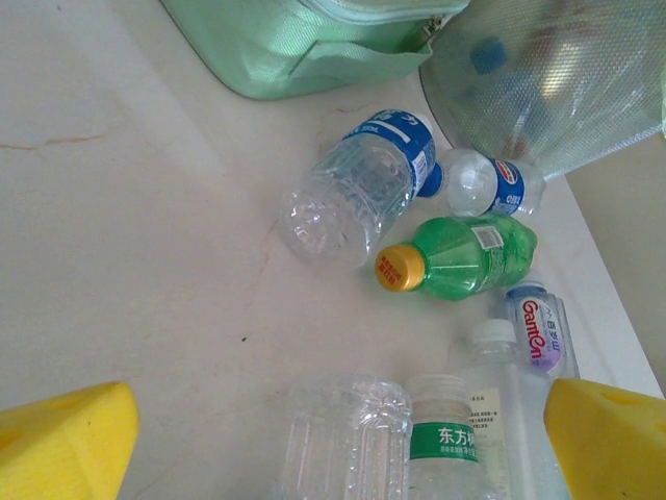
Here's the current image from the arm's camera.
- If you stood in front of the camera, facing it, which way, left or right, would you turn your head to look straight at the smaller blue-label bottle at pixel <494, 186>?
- Left.
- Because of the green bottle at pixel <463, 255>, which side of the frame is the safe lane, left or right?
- Left.
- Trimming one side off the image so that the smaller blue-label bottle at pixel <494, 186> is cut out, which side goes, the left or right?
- Right.
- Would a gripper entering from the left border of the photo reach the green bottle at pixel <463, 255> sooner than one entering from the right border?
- No.
